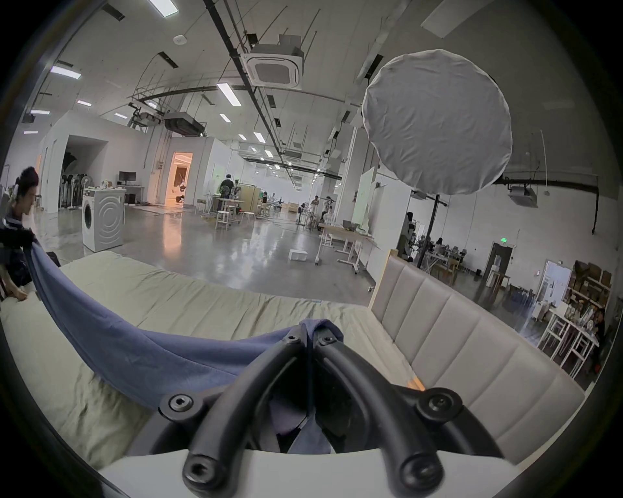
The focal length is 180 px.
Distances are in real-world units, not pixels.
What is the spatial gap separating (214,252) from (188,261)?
0.620 meters

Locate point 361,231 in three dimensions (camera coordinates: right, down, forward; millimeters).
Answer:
(962, -349, 3490)

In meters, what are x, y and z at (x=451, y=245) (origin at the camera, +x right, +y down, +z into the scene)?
(6.218, -0.164, 6.711)

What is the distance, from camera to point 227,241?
138.40 inches

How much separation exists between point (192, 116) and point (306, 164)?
16.780ft

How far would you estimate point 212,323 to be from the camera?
0.630m

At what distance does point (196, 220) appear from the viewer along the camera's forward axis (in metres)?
4.636

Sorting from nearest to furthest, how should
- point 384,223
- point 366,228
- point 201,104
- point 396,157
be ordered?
point 396,157 < point 384,223 < point 366,228 < point 201,104

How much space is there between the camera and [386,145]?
0.897 meters

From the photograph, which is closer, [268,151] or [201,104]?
[201,104]

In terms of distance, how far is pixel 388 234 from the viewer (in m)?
2.769

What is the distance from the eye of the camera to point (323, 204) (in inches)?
272.98

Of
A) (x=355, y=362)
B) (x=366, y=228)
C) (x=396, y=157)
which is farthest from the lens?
(x=366, y=228)

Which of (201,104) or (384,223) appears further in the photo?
(201,104)

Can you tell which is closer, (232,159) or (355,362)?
(355,362)

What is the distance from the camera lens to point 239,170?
6.793 metres

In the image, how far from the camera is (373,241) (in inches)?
127.41

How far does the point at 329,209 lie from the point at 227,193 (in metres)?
3.732

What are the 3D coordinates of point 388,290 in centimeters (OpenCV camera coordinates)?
(40.3, 21.5, 89.6)

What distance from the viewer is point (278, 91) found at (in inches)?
187.71

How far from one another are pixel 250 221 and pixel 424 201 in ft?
26.967

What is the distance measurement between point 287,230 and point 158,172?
5.710 m

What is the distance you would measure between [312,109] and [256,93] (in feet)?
7.450
